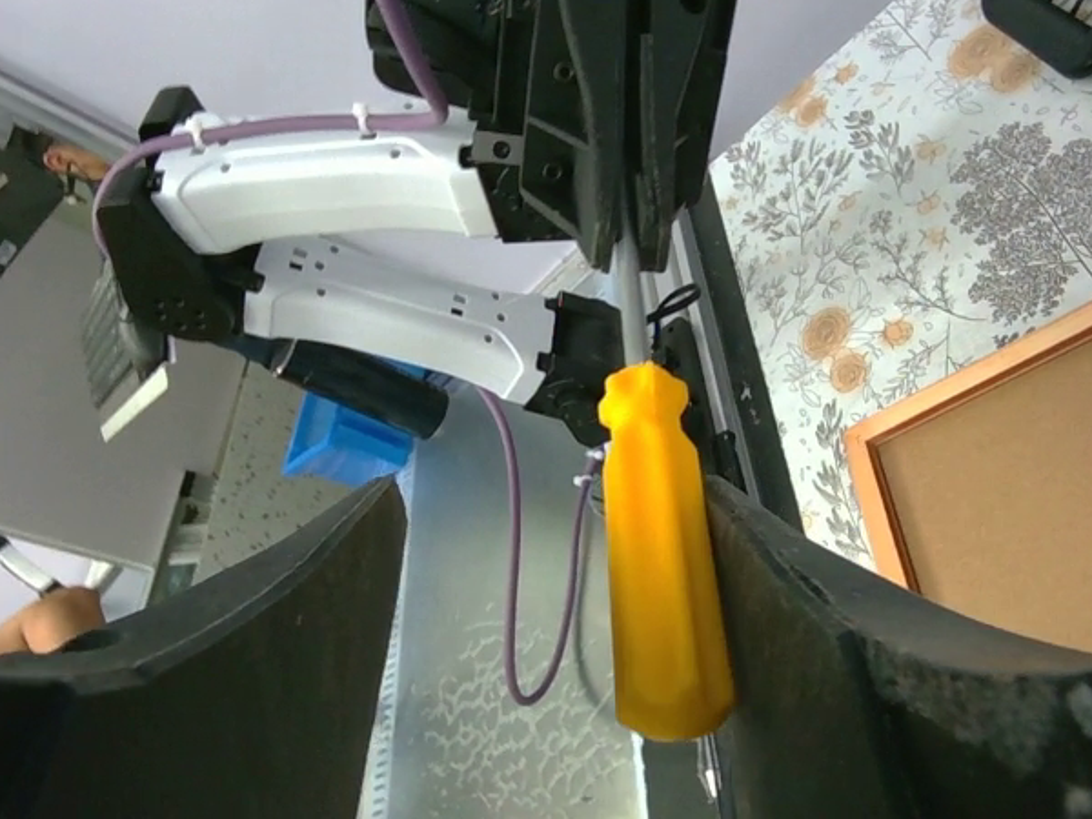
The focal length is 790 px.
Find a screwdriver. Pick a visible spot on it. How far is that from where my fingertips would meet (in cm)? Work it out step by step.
Where the fingertips would meet: pixel (545, 488), depth ≈ 14.9 cm
Screwdriver: pixel (668, 626), depth ≈ 11.3 cm
Forward = object depth - fingertip depth = 11.3 - 14.9 = -3.6 cm
Right of the fingertips ≈ 1.8 cm
Down from the fingertips ≈ 1.6 cm
Straight-line distance = √(forward² + right² + down²) = √((-3.6)² + 1.8² + 1.6²) = 4.3 cm
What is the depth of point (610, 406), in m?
0.147
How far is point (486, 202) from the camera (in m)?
0.381
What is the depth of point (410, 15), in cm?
30.3
